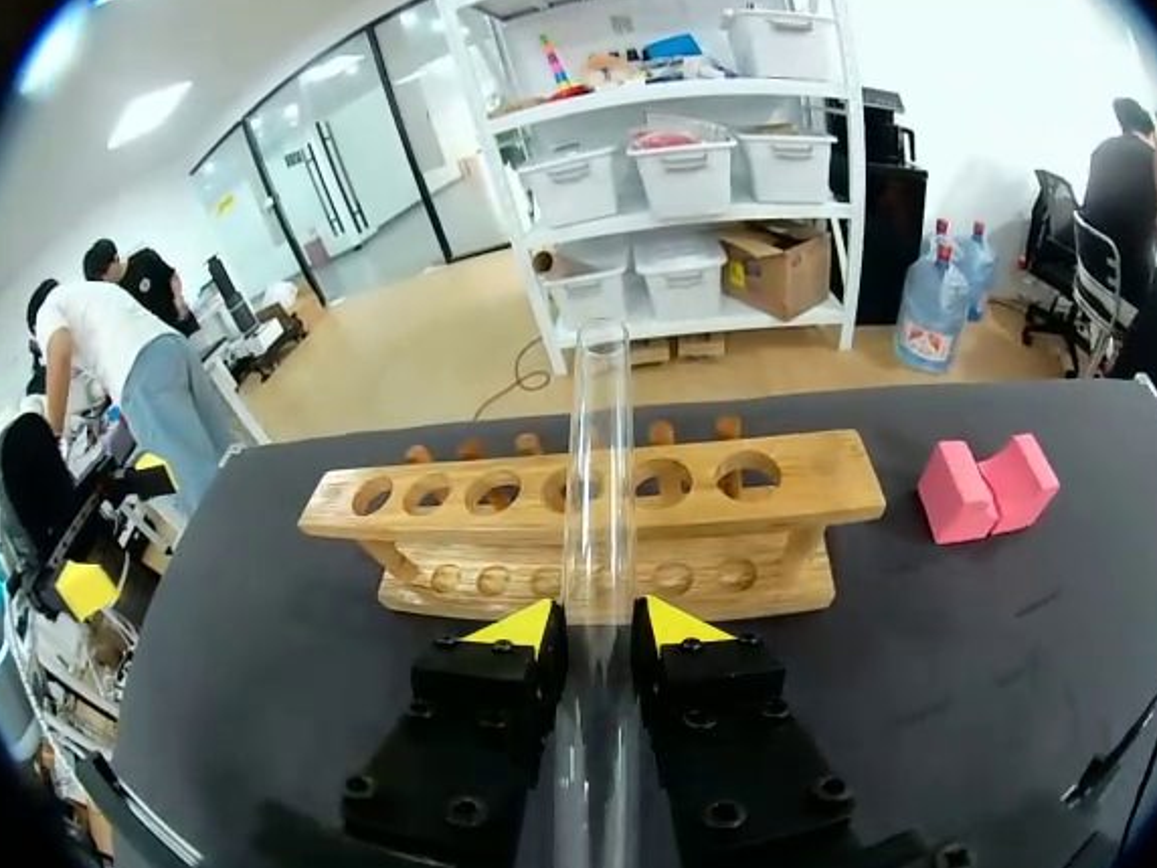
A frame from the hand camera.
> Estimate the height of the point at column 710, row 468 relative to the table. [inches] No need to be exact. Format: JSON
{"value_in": 3}
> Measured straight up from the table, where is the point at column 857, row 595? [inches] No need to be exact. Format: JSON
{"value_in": 0}
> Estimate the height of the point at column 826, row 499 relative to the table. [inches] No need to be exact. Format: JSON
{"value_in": 3}
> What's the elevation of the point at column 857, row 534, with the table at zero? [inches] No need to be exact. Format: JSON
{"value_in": 0}
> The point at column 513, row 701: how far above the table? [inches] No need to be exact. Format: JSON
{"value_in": 5}
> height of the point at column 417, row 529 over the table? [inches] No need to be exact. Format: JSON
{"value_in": 3}
